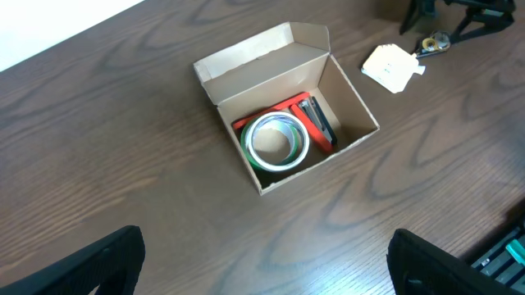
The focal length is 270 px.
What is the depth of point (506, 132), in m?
0.476
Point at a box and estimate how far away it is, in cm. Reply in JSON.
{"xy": [280, 65], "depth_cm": 42.8}
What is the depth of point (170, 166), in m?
0.464
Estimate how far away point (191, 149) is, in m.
0.471
